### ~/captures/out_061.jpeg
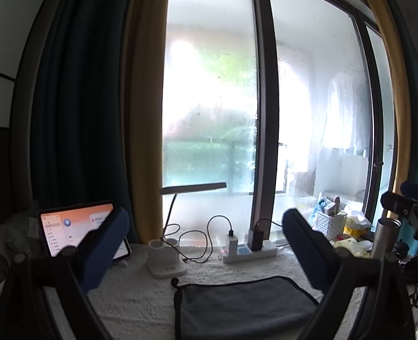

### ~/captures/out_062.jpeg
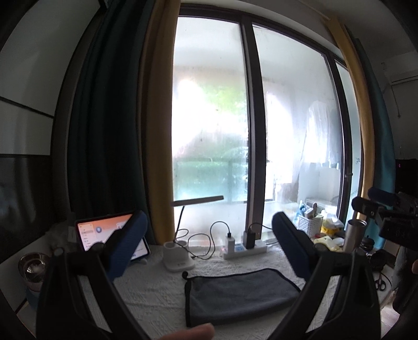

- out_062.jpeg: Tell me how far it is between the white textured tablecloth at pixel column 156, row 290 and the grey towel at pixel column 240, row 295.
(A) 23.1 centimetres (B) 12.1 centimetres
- (A)
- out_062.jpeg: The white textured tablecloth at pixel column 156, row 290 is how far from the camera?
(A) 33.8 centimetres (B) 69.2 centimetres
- (A)
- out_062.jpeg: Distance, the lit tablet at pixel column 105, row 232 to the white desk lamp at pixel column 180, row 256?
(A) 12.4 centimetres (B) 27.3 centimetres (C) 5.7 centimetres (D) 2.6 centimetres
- (B)
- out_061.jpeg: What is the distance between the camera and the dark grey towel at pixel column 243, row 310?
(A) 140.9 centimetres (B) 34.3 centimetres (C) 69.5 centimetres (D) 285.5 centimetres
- (B)
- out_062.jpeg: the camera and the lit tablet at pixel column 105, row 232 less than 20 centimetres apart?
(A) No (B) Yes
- (A)
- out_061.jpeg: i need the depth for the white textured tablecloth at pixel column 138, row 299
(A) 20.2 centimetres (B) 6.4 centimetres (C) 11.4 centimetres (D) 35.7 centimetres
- (D)
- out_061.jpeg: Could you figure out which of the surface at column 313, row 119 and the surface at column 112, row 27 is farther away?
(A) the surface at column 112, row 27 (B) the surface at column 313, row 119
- (B)
